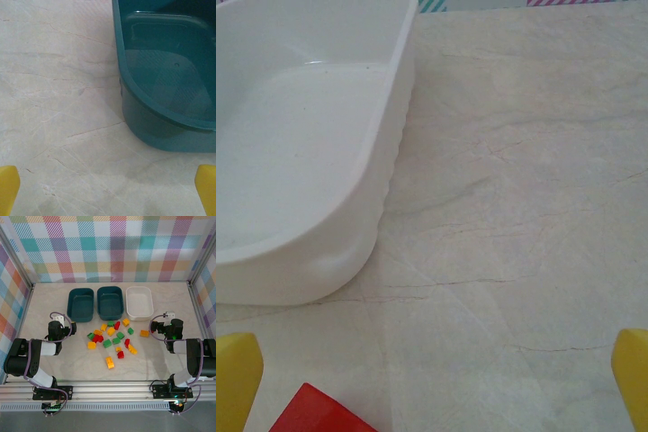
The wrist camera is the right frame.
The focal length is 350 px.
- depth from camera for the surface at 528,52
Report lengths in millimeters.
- 305mm
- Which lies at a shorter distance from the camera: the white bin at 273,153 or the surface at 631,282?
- the surface at 631,282
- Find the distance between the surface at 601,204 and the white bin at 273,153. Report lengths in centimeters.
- 21.5cm
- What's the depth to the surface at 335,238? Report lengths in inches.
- 5.5in
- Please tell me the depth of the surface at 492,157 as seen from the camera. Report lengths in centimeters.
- 22.8cm
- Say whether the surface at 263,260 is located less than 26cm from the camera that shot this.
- yes
